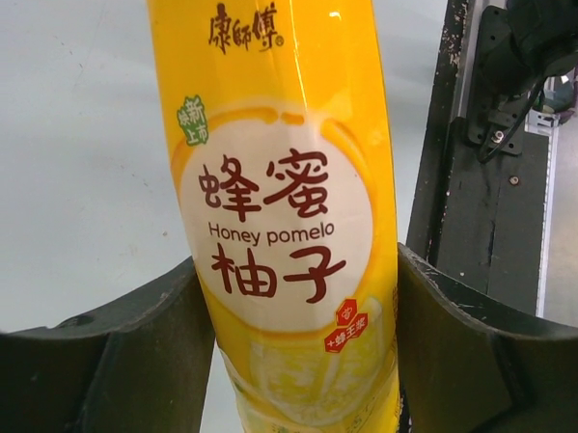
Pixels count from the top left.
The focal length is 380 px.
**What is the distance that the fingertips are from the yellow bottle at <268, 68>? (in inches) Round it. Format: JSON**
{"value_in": 3}

